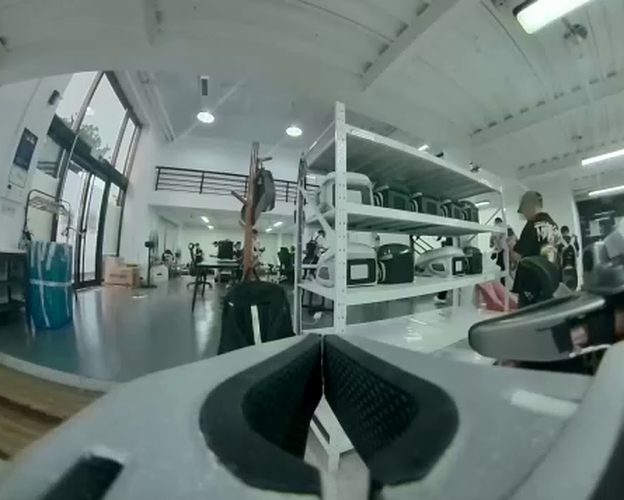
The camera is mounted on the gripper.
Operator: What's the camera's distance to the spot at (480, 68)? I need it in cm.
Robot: 128 cm
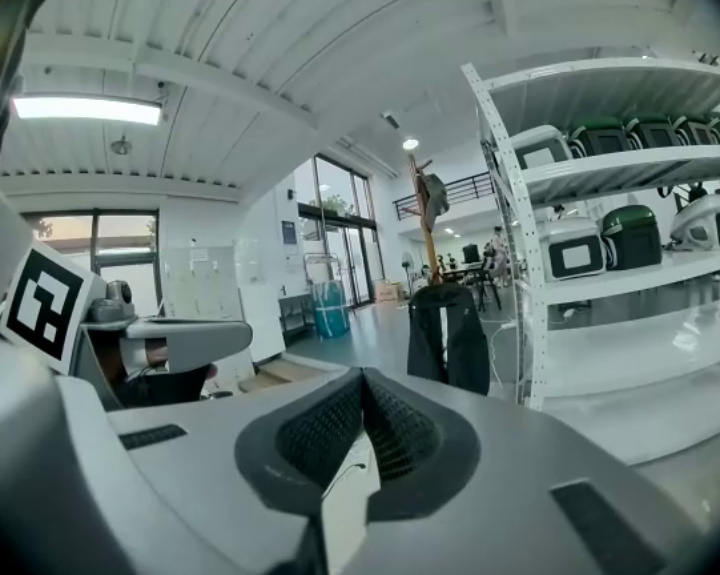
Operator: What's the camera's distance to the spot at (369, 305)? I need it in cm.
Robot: 570 cm
